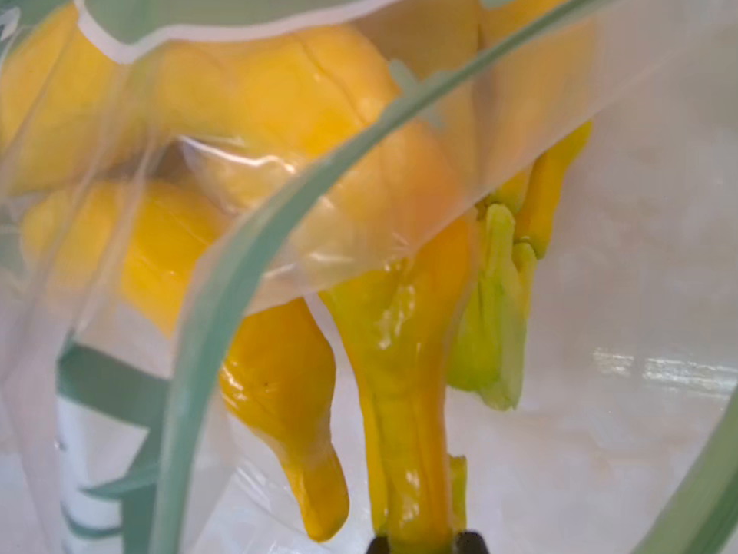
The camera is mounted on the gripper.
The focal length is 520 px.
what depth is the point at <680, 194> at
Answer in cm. 18.9 cm or so.
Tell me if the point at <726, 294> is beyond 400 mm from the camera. No.
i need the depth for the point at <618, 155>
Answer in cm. 19.8 cm from the camera.
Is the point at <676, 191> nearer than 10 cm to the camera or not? No.
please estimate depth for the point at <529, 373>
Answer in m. Close to 0.200 m.
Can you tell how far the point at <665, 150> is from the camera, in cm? 19.2 cm.
